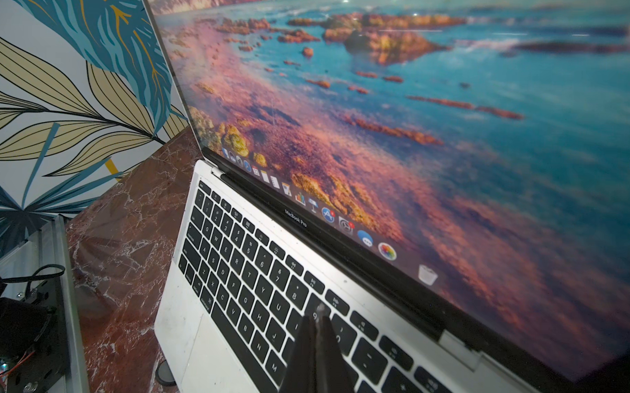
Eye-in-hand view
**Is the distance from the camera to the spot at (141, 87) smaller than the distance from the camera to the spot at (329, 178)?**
nope

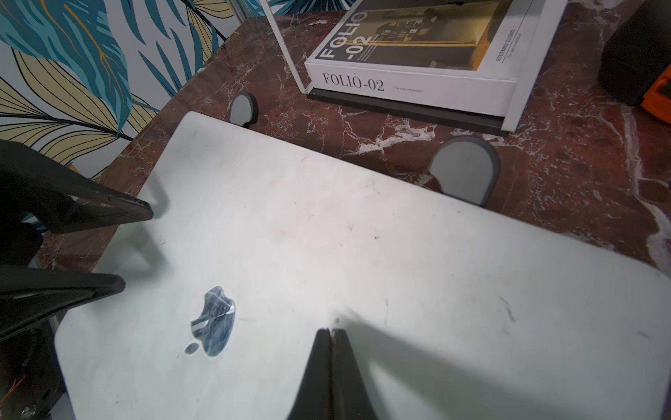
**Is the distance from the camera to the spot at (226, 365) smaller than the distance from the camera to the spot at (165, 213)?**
yep

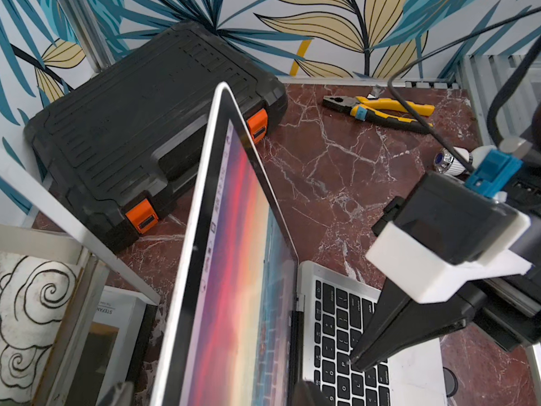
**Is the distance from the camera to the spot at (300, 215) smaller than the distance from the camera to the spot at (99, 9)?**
yep

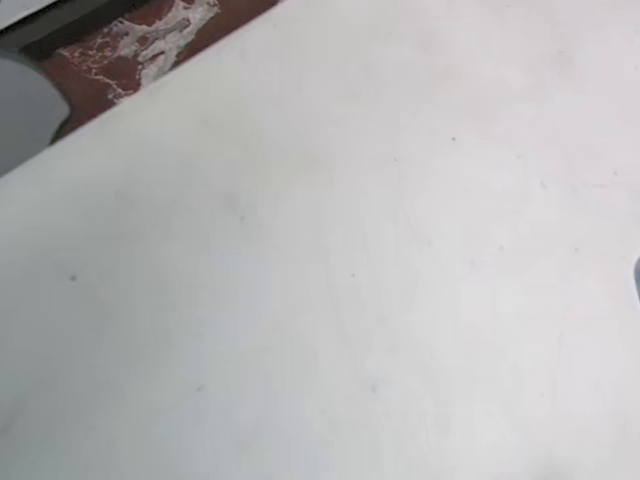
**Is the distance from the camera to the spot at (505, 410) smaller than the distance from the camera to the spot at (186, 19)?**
yep

